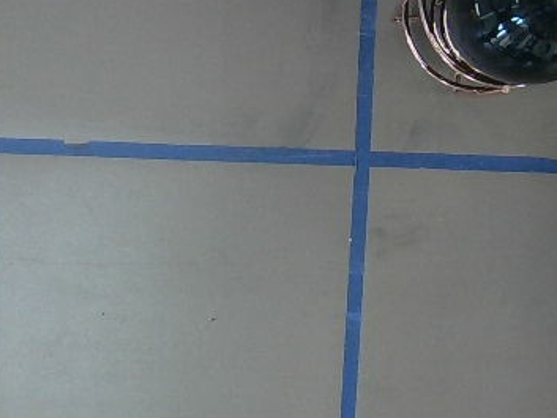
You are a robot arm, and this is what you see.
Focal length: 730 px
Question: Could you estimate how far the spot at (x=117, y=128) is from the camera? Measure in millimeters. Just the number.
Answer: 471

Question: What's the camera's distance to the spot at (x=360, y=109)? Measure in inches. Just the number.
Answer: 18.2

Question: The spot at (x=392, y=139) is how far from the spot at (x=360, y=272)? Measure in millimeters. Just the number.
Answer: 88

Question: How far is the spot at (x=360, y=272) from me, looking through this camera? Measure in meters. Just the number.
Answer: 0.475

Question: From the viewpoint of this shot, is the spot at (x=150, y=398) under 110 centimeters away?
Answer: yes

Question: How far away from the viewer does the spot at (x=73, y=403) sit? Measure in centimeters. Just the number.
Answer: 49.7

